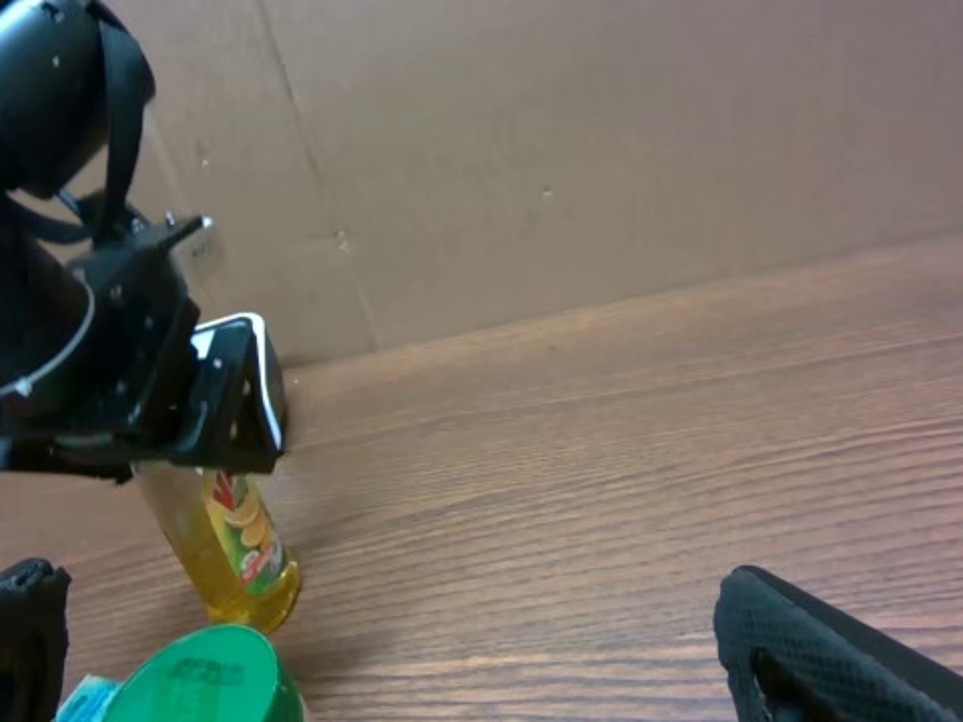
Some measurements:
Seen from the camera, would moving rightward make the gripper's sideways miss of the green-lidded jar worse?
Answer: yes
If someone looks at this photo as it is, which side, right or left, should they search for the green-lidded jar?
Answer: left
